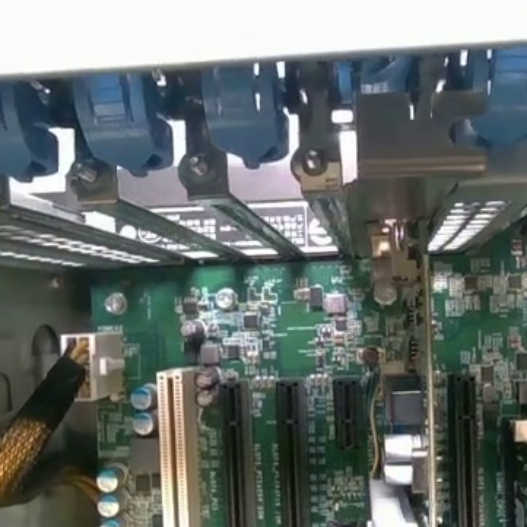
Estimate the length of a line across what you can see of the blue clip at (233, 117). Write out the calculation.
Actual size ≈ 1.2 cm
Opposite edges: (206, 122), (282, 109)
Apparent size = sqrt((282 - 206)^2 + (122 - 109)^2) = 77 px
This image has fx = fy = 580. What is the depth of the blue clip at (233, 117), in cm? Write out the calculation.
Depth = focal length * actual size / apparent size = 580 * 1.2 / 77 = 9.0 cm
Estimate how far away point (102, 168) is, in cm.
10.3
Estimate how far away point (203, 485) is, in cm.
21.4
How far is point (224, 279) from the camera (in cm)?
21.4
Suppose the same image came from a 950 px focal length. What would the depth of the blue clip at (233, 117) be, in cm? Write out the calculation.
Depth = focal length * actual size / apparent size = 950 * 1.2 / 77 = 14.8 cm
